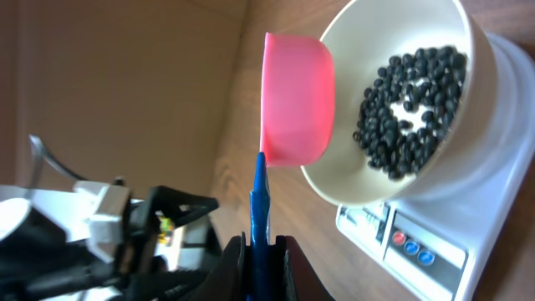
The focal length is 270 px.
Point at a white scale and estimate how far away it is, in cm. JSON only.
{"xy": [428, 239], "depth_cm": 22.0}
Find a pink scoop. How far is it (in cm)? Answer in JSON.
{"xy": [298, 69], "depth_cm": 12.9}
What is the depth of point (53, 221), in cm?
28.2
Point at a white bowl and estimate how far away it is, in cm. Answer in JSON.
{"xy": [379, 28], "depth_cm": 22.8}
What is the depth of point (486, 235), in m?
0.18
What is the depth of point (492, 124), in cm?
17.3
